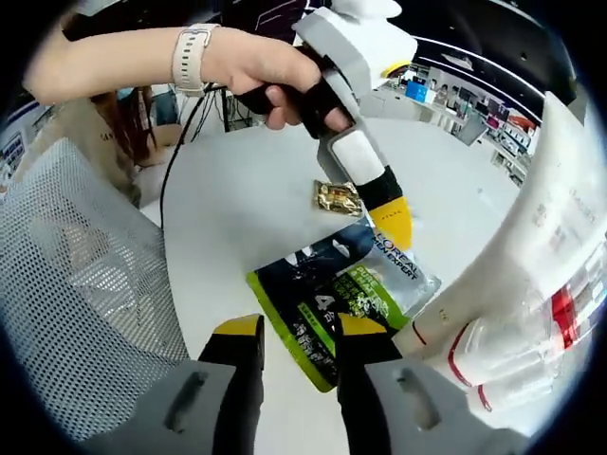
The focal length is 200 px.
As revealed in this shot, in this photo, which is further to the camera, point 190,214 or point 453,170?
point 453,170

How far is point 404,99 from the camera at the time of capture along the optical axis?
187.7 cm

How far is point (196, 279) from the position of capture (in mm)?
158

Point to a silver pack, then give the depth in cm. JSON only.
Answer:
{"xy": [402, 270], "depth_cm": 17.7}

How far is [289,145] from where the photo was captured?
1.164 ft

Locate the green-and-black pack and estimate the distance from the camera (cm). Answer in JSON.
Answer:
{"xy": [327, 303], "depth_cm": 15.1}

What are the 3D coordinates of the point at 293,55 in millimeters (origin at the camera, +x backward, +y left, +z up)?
(-88, 5, 104)

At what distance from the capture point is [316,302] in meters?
0.152

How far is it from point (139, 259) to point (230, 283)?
10.4cm

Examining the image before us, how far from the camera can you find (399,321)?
0.140m

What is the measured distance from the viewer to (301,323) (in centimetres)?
13.9

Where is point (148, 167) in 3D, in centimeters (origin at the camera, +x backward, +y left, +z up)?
(-57.9, 58.9, 23.1)

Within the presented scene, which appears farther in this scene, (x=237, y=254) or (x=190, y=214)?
(x=190, y=214)

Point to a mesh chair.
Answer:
[76,285]

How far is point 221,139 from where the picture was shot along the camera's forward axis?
0.369 meters

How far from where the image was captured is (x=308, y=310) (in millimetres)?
147

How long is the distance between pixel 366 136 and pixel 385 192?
0.125 ft

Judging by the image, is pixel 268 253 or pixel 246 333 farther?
pixel 268 253

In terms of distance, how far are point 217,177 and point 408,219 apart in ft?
0.828

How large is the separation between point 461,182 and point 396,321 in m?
0.397
